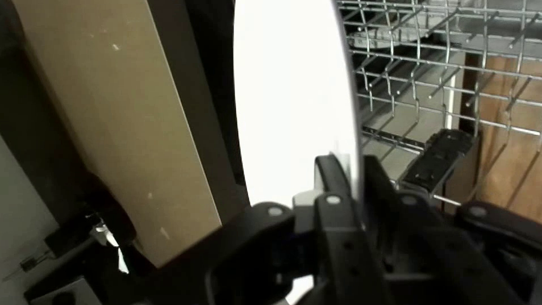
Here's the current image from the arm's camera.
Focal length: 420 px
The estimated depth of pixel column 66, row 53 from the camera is 64 centimetres.
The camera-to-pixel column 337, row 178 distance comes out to 15 centimetres.
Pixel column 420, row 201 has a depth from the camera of 13 centimetres.
